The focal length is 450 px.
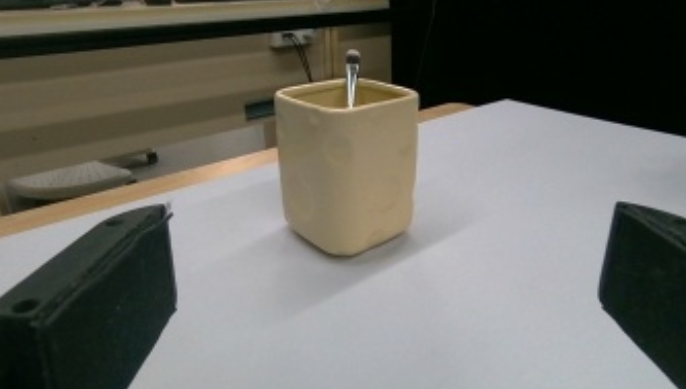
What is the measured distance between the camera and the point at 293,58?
1.637 m

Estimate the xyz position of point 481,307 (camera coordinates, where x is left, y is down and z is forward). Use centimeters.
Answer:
(-8.3, 6.8, 26.9)

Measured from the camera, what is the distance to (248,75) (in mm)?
1559

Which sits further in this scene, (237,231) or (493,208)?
(493,208)

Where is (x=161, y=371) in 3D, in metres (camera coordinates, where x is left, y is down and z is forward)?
(0.093, 0.091, 0.229)

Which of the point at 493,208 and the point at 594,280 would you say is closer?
the point at 594,280

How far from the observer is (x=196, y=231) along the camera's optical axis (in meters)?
0.359

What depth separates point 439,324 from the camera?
0.845 feet

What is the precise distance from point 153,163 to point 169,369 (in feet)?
6.899

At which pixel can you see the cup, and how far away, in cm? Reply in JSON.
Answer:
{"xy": [347, 165], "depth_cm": 28.1}

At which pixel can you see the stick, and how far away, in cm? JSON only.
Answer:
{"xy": [351, 75], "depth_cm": 34.6}

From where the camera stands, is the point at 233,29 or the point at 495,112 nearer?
the point at 495,112

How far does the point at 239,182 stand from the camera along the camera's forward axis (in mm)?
448

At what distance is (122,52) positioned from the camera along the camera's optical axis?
1.291m

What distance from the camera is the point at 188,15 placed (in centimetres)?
134.8

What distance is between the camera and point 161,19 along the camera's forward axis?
129.6 cm

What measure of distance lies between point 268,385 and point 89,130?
4.422ft

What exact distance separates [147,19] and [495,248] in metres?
1.288

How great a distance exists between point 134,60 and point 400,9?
854 mm
